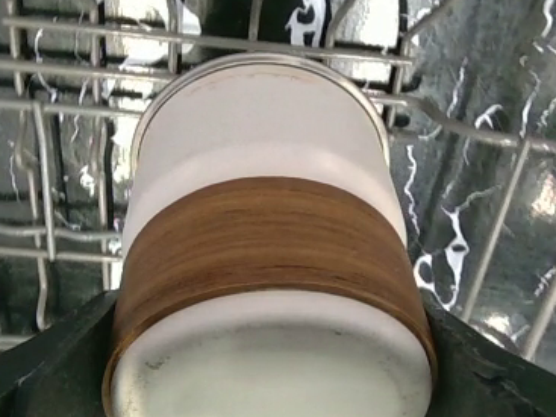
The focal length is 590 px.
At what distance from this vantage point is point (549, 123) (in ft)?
0.814

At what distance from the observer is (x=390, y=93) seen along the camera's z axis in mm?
239

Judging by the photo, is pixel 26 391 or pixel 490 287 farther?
pixel 490 287

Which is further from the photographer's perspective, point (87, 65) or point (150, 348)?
point (87, 65)

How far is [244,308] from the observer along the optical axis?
97 millimetres

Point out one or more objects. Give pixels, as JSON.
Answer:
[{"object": "brown band", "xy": [250, 247]}]

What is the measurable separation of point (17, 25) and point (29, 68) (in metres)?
0.016

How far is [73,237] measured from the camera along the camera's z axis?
264 millimetres

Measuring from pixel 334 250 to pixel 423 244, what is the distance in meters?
0.181

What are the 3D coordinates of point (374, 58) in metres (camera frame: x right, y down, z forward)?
(0.037, -0.057, 0.229)

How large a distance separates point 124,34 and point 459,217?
0.164m

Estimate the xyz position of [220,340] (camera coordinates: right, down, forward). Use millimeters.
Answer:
(-10, 22, 98)

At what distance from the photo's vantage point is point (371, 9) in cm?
22.4

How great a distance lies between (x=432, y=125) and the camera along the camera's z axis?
247mm

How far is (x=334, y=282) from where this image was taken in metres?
0.102

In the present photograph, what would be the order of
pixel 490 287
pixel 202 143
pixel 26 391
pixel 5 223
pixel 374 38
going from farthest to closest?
pixel 490 287
pixel 5 223
pixel 374 38
pixel 202 143
pixel 26 391

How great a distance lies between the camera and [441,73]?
0.775 ft

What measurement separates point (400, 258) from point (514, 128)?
15.4 cm
